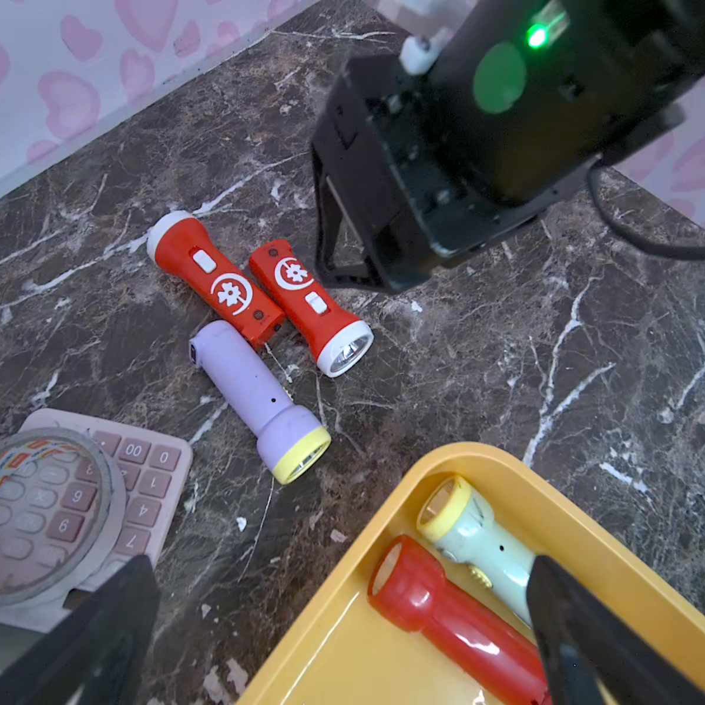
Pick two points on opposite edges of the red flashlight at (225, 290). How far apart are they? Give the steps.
Real span ≈ 11.8 cm
Opposite edges: (157, 221), (271, 336)
Span in pixels = √((271 - 157)² + (336 - 221)²) = 162 px
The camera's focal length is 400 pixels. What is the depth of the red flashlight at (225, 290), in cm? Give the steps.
Distance = focal length · real span / span in pixels = 400 · 11.8 / 162 = 29.1 cm
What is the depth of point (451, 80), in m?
0.118
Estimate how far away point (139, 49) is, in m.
0.407
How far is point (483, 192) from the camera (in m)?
0.130
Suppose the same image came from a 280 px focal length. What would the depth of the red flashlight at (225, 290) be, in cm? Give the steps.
Distance = focal length · real span / span in pixels = 280 · 11.8 / 162 = 20.4 cm
